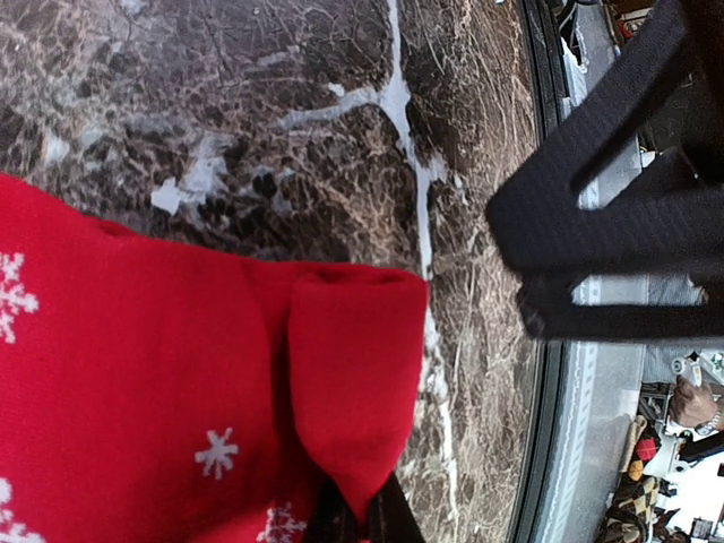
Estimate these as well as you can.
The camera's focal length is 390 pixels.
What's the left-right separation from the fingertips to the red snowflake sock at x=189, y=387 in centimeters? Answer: It comes to 3.3cm to the left.
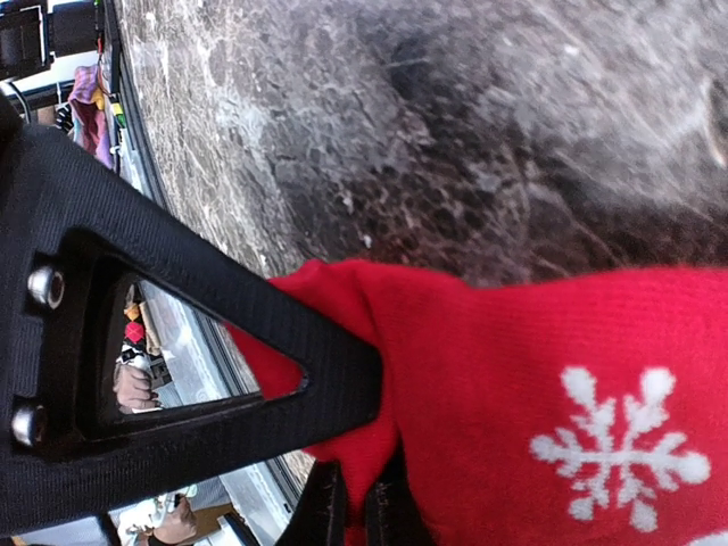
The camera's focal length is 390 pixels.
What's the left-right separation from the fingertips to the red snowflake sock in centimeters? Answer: It comes to 2.4cm to the right.
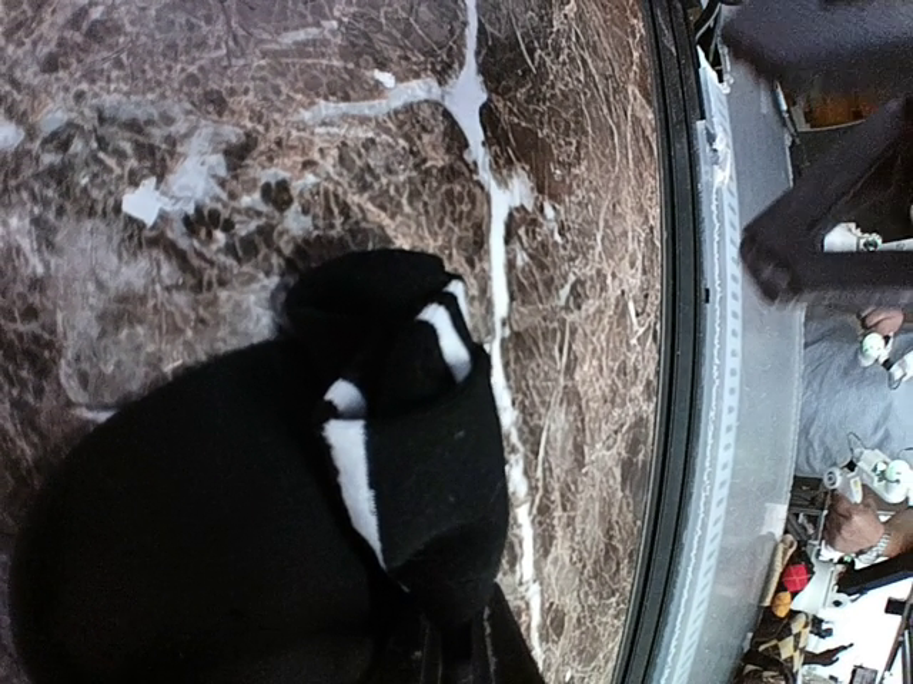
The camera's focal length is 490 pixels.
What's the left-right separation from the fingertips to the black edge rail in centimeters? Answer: It comes to 11.3cm to the right.
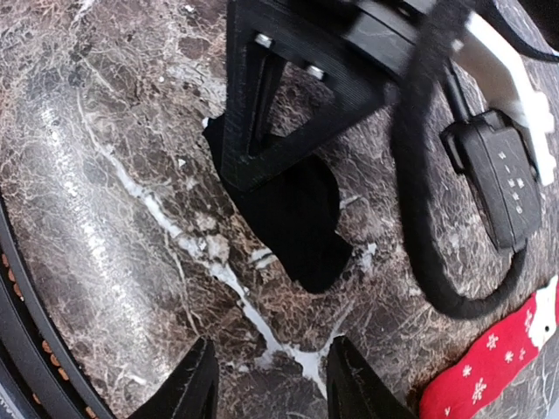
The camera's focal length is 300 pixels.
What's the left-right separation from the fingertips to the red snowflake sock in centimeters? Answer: It comes to 16.2cm to the right.
